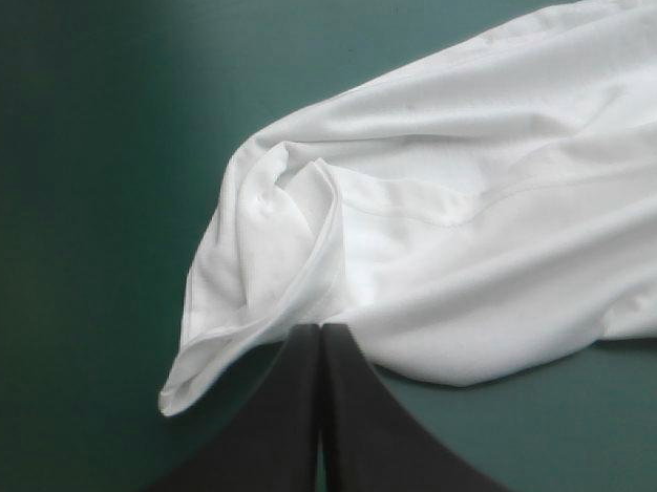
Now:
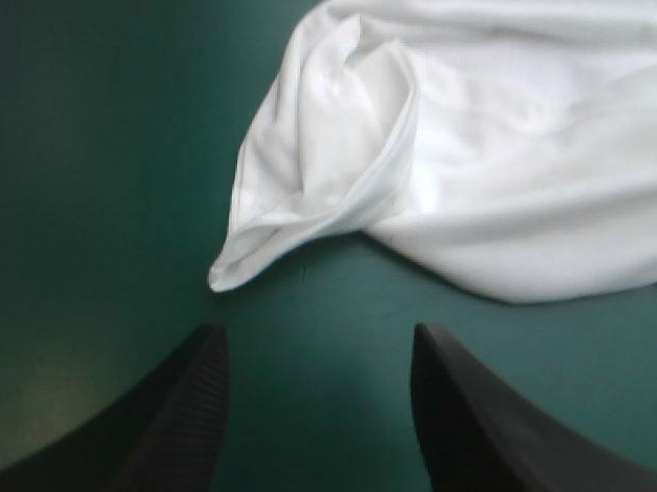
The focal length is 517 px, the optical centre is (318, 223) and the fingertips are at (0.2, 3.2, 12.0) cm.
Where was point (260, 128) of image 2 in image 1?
[204, 252]
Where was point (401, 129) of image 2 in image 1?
[328, 230]
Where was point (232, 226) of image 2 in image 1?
[181, 347]
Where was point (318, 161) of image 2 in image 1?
[258, 273]
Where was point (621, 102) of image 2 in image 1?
[520, 183]
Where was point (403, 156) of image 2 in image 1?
[334, 257]
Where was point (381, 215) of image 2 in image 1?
[321, 316]
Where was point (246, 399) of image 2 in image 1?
out of view
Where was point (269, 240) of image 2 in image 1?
[216, 355]
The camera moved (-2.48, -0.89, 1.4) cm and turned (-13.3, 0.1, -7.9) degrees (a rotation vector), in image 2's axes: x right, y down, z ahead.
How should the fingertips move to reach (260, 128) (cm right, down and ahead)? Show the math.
Match in image 1: (204, 252)
Lens distortion: small
Corrected for the turn = (204, 252) rotated by (13.3, -0.1, 7.9) degrees = (206, 115)
Parallax in x = 206 - 260 = -54 px
Pixels from centre = 206 - 318 = -112 px
Depth = (focal length × move right - pixels from centre × move ahead) / parallax = (517 × (-2.48) - (-112) × 1.4) / (-54) = (-1282.16 - (-156.8)) / (-54) = -1125.36 / (-54) = 20.8 cm
Right of the camera = (x - centre x) × depth / focal length = (260 - 318) × 20.8 / 517 = -2.3 cm
Down from the camera = (y - centre y) × depth / focal length = (128 - 223) × 20.8 / 517 = -3.8 cm
From the fingertips = (right, down, depth) - fingertips = (-2.3, -3.8, 20.8) - (0.2, 3.2, 12.0) = (-2.5, -7.0, 8.8) cm
Is that point where the fingertips would close? no
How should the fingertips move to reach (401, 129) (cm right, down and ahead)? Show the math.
Match in image 1: (328, 230)
Lens distortion: small
Corrected for the turn = (328, 230) rotated by (13.3, -0.1, 7.9) degrees = (335, 110)
Parallax in x = 335 - 401 = -66 px
Pixels from centre = 335 - 318 = 17 px
Depth = (focal length × move right - pixels from centre × move ahead) / parallax = (517 × (-2.48) - 17 × 1.4) / (-66) = (-1282.16 - 23.8) / (-66) = -1305.96 / (-66) = 19.8 cm
Right of the camera = (x - centre x) × depth / focal length = (401 - 318) × 19.8 / 517 = 3.2 cm
Down from the camera = (y - centre y) × depth / focal length = (129 - 223) × 19.8 / 517 = -3.6 cm
From the fingertips = (right, down, depth) - fingertips = (3.2, -3.6, 19.8) - (0.2, 3.2, 12.0) = (3.0, -6.8, 7.8) cm
Is that point where the fingertips would close? no
